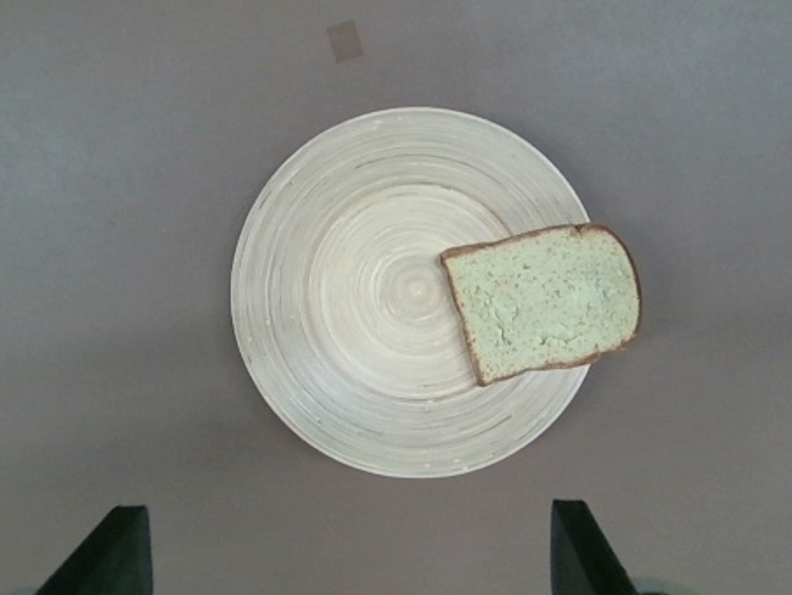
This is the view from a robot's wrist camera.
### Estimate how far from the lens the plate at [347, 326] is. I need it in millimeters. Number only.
578

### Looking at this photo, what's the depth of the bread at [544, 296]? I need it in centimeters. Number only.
52.8

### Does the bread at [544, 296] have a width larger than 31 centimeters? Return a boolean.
False

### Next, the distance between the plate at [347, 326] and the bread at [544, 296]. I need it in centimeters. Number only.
16.7

